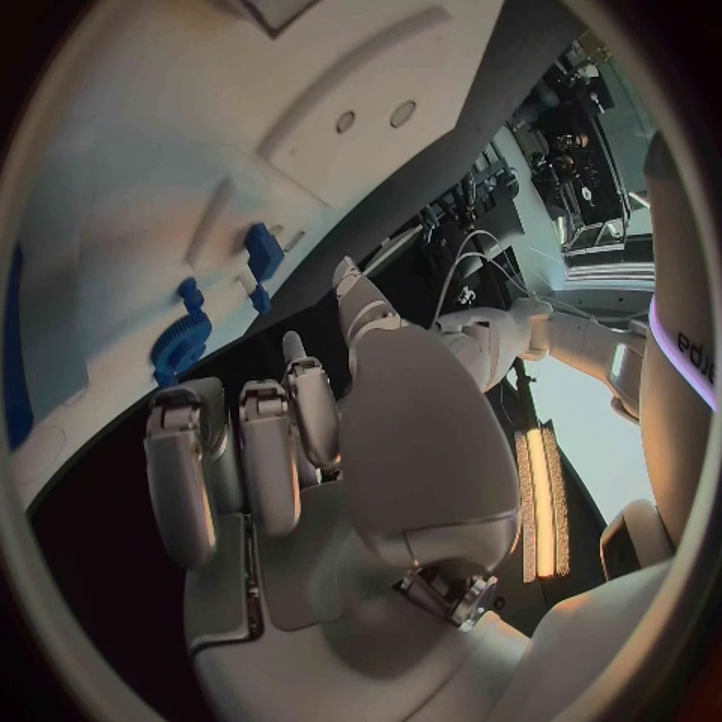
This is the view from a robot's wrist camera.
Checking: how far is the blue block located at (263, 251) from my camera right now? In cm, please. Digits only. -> 10.9
